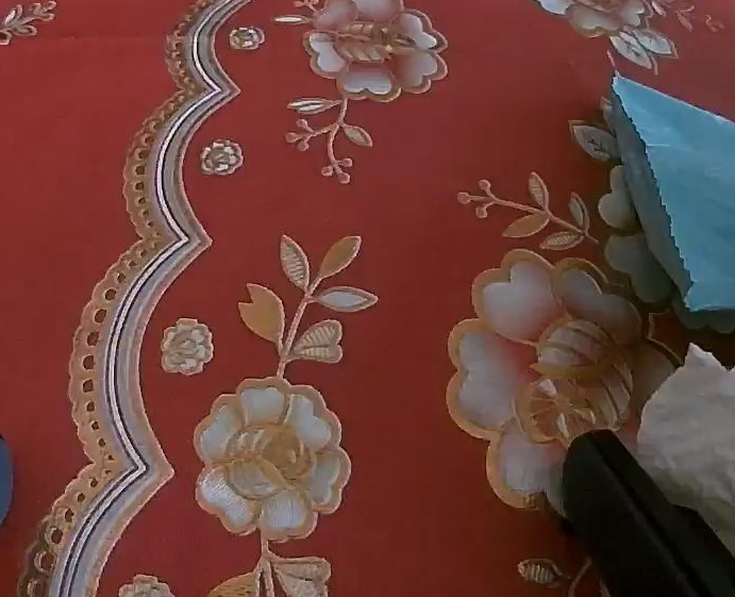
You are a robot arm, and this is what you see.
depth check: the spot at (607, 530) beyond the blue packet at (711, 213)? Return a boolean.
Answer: false
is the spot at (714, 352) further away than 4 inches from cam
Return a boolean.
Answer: true
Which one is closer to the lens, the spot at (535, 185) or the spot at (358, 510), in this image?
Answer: The spot at (358, 510), it seems.
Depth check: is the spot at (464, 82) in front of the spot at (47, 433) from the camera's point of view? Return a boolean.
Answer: false
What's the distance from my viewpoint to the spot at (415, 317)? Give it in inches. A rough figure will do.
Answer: Estimated at 5 inches.
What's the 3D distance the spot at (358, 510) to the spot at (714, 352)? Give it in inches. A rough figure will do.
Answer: My estimate is 3 inches.
